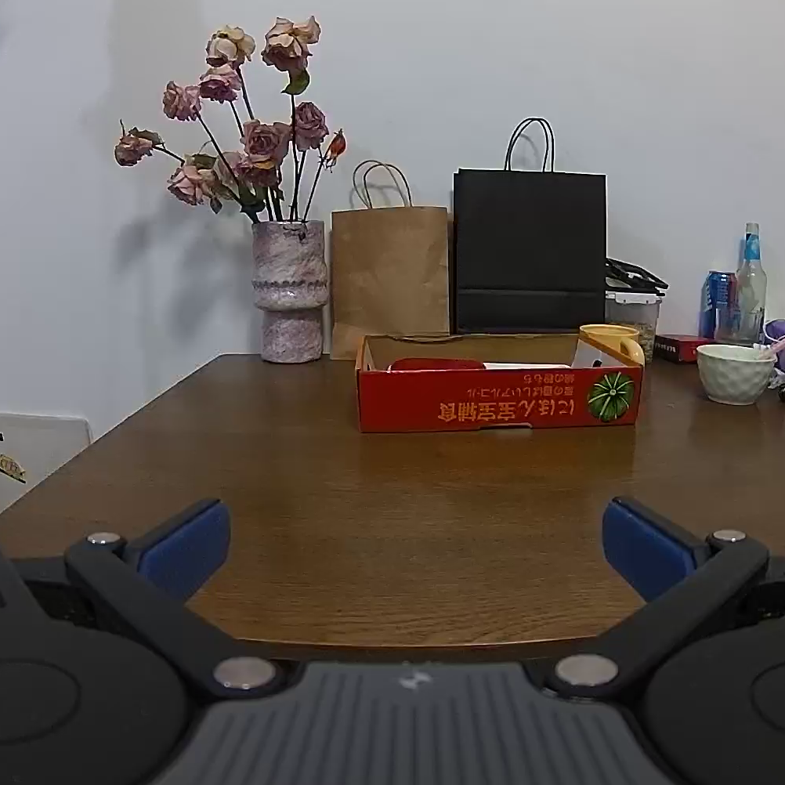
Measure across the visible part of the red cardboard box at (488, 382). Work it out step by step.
Real size ≈ 32.7 cm
Opposite edges: (357, 383), (642, 381)
Size in pixels = √((642 − 357)² + (383 − 381)²) = 285 px
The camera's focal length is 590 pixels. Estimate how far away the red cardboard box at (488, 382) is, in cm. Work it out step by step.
Distance from the camera = focal length × real size ÷ size in pixels = 590 × 32.7 ÷ 285 = 67.7 cm
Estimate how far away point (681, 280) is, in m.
1.067
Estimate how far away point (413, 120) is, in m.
1.011
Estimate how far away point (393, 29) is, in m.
0.973
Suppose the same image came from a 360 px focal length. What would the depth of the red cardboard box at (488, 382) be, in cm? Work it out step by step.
Distance from the camera = focal length × real size ÷ size in pixels = 360 × 32.7 ÷ 285 = 41.3 cm
